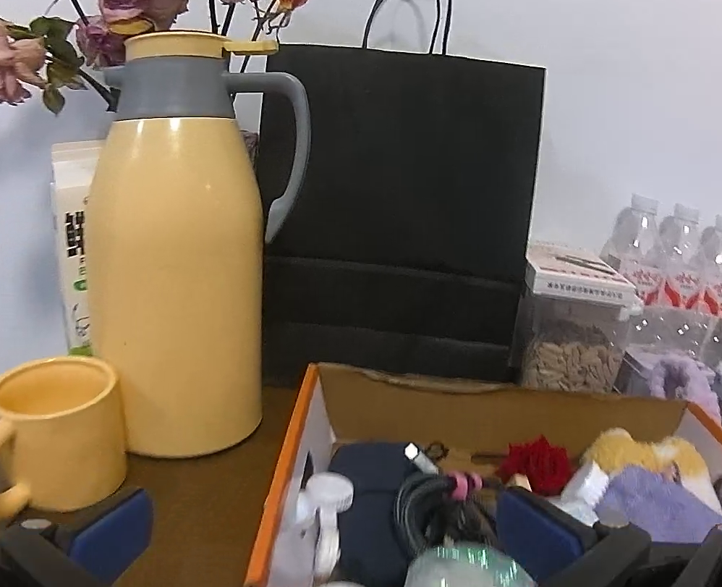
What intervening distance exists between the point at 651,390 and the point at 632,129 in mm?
302

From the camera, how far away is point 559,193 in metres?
0.580

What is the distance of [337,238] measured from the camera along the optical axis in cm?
49.4

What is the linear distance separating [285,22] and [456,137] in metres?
0.188

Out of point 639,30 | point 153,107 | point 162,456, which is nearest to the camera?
point 153,107

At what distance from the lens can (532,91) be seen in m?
0.436

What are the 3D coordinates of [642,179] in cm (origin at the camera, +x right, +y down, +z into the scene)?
(33.2, -14.3, 56.9)

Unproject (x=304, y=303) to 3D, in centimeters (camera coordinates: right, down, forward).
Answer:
(-5.2, 0.9, 50.5)

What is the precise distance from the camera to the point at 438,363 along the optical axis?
20.03 inches

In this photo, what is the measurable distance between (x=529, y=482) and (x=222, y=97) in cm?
34.8

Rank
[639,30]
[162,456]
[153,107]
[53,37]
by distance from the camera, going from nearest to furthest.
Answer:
[153,107] → [162,456] → [53,37] → [639,30]

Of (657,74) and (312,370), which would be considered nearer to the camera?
(312,370)

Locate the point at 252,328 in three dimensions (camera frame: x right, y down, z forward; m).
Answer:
(-0.083, 0.026, 0.406)

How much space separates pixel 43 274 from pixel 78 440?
419 mm

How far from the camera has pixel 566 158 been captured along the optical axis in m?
0.569

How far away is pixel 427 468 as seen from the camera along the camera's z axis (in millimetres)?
331

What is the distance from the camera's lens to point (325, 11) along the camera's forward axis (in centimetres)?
53.2

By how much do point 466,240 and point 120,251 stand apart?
0.294 meters

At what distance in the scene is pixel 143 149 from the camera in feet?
1.095

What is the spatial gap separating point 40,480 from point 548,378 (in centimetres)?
44.6

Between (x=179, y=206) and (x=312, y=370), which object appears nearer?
(x=179, y=206)

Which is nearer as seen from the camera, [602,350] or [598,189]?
[602,350]

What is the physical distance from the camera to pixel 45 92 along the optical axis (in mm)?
388
